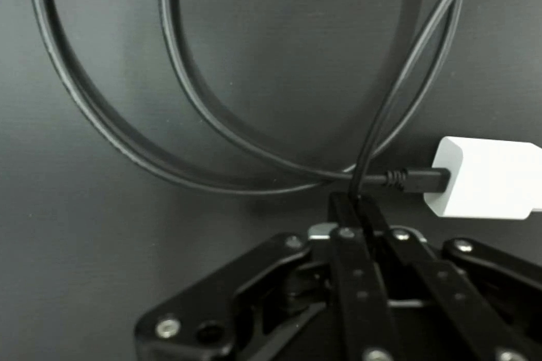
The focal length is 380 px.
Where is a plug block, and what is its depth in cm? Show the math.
Location: (499, 179)
Endpoints: (507, 219), (512, 141)
Apparent size = √((512 - 507)² + (219 - 141)²) = 78 px
Physical size ≈ 4.0 cm
Distance = focal length · physical size / apparent size = 380 · 4.0 / 78 = 19.5 cm
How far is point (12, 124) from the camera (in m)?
0.166
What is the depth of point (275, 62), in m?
0.173
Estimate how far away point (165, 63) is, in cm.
16.7
